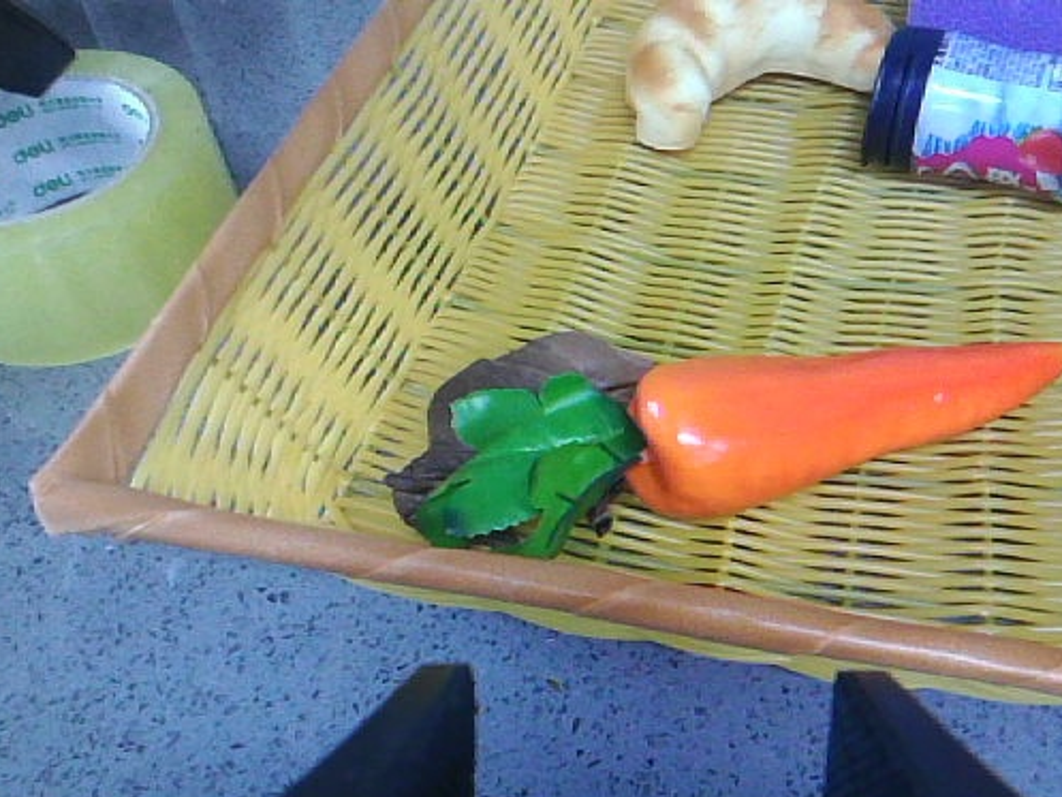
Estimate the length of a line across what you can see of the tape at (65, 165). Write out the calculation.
True size ≈ 11.0 cm
Edges: (105, 52), (105, 353)
Size in the image = 353 - 52 = 301 px
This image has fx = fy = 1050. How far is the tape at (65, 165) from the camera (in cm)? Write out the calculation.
Distance = focal length × true size / size in the image = 1050 × 11.0 / 301 = 38.4 cm
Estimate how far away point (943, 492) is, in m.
0.295
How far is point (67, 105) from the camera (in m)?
0.373
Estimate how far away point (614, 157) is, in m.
0.394
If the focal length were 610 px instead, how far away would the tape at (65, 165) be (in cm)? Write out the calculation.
Distance = focal length × true size / size in the image = 610 × 11.0 / 301 = 22.3 cm
